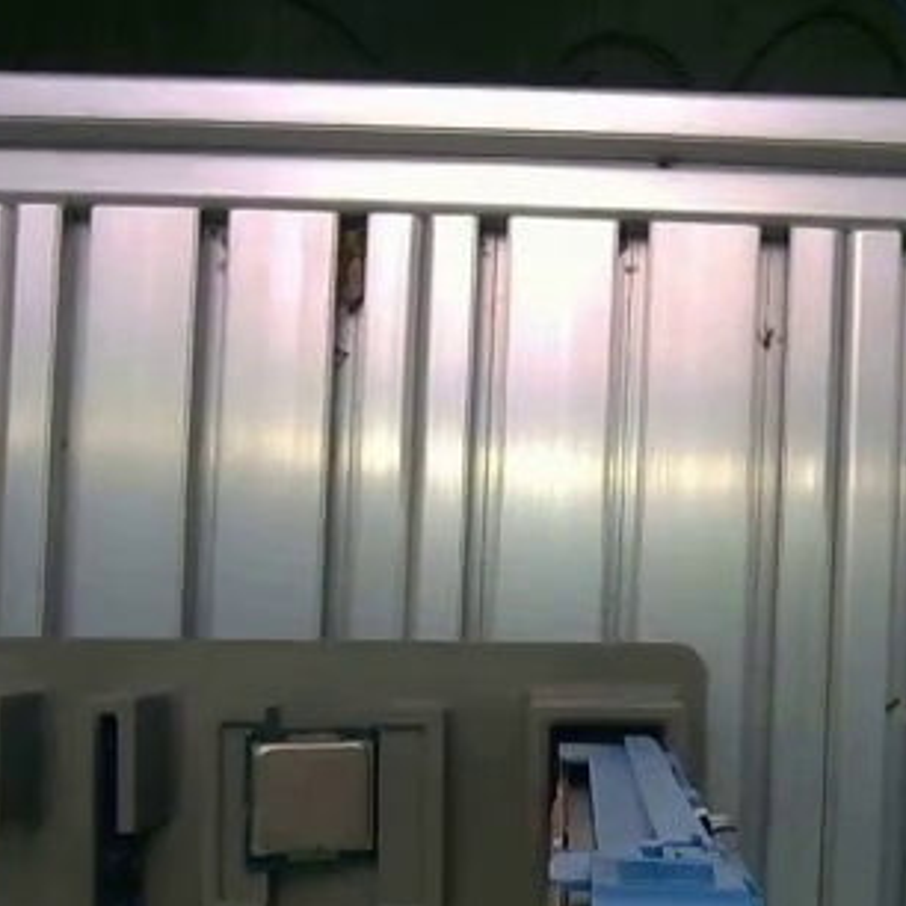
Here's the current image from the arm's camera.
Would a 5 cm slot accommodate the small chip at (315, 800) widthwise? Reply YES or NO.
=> YES
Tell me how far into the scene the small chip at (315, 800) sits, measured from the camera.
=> 12.3 in
